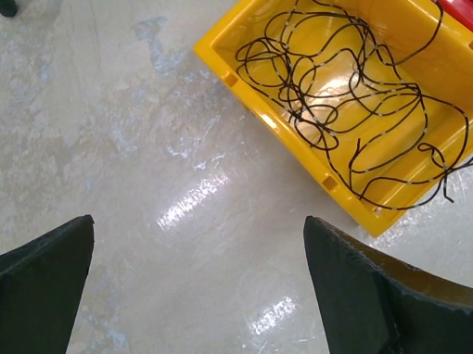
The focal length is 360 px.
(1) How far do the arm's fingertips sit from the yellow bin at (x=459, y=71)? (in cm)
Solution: 19.9
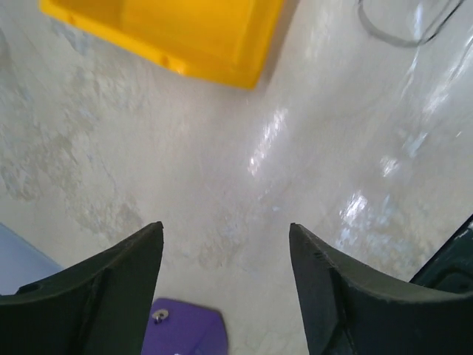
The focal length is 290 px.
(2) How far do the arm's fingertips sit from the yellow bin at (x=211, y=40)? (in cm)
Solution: 19.3
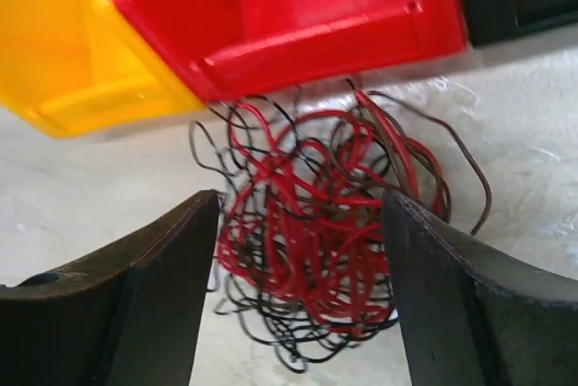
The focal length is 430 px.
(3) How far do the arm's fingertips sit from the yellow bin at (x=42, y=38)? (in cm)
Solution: 20.3
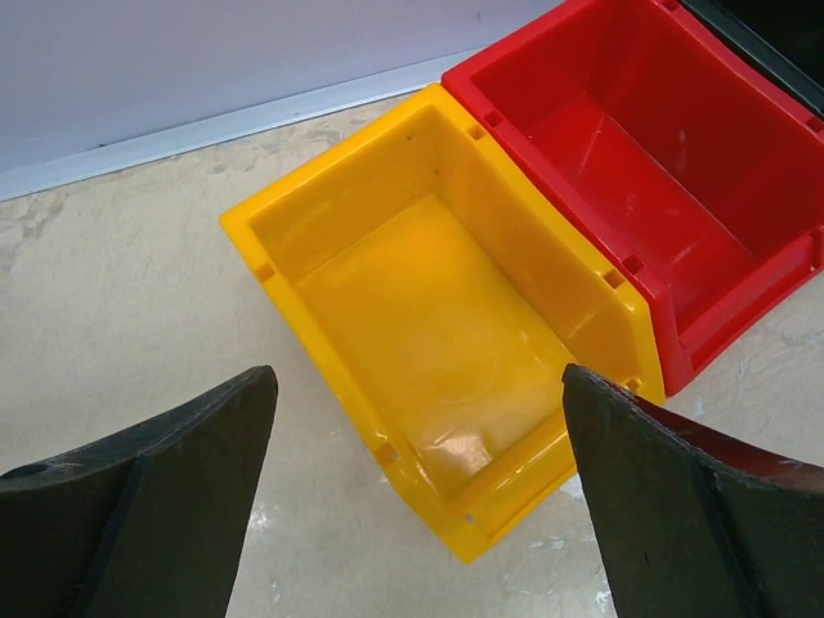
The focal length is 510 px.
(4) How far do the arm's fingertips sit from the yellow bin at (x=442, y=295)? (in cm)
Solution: 13.9
